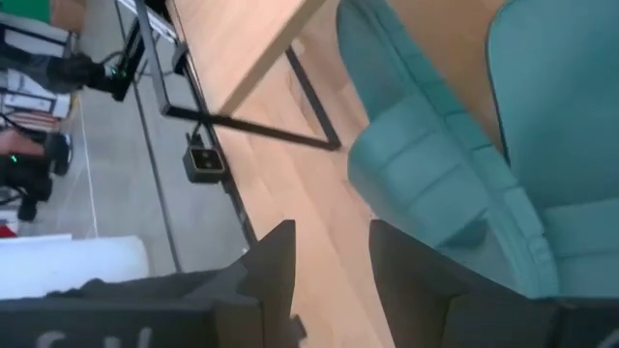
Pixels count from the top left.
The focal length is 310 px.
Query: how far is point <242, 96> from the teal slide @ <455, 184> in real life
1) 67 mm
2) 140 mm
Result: 2
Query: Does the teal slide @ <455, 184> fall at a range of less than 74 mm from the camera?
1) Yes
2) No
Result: 2
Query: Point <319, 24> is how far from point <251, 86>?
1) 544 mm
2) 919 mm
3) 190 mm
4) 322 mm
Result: 3
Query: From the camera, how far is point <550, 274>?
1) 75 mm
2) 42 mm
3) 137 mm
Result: 3
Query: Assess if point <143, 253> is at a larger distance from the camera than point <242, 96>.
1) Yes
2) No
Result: 1
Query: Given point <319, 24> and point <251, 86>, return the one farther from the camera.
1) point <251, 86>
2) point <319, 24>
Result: 2
